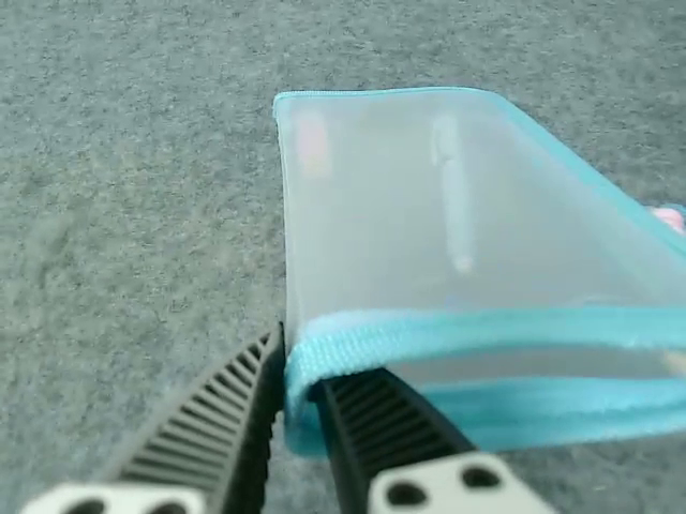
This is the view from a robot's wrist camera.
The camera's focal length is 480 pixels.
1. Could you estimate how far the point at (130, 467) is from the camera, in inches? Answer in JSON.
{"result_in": 3.1}
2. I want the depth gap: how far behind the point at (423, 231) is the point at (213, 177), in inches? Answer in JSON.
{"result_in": 1.4}
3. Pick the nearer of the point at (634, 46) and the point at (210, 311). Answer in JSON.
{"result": "point at (210, 311)"}
